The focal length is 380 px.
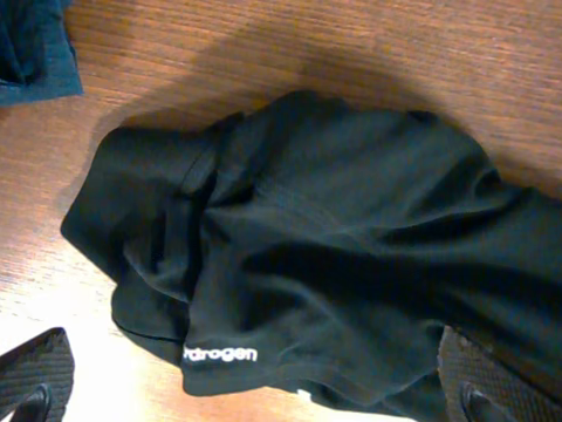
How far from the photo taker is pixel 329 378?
0.231m

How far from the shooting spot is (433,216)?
8.17 inches

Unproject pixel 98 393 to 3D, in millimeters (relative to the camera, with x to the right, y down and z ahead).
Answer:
(-143, 143, 287)

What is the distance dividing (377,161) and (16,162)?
0.719 feet

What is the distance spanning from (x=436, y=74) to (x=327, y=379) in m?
0.185

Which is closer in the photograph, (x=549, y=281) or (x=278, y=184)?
(x=278, y=184)

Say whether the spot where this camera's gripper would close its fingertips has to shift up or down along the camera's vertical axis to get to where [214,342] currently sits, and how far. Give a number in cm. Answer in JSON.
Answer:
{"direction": "down", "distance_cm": 4.0}

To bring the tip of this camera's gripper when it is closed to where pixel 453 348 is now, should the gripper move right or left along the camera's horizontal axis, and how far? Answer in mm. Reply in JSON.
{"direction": "right", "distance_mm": 47}

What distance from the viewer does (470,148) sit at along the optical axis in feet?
0.659

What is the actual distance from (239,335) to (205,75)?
5.72 inches

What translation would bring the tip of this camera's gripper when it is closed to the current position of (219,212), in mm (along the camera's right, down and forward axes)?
(-27, -33, 107)

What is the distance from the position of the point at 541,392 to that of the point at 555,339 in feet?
0.691

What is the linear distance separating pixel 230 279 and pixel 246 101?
0.100 m

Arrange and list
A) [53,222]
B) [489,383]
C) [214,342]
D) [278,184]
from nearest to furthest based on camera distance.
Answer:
[489,383], [278,184], [214,342], [53,222]

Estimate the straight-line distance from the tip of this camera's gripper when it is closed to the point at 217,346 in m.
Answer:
0.128

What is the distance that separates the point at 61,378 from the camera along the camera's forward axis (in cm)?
8.6

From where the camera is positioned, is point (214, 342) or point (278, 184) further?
point (214, 342)

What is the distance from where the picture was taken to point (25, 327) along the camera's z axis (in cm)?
27.1

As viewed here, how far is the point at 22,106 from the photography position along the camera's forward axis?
0.718 ft

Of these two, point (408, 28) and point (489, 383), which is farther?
point (408, 28)

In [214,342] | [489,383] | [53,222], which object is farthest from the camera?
[53,222]

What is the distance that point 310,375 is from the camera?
23.2cm

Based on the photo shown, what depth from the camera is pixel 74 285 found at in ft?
0.844

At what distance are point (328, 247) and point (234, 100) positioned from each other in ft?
0.327

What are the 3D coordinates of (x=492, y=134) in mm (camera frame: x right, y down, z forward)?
(116, -42, 215)

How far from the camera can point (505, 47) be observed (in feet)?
0.661

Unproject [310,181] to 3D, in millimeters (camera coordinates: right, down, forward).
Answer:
(14, -15, 191)
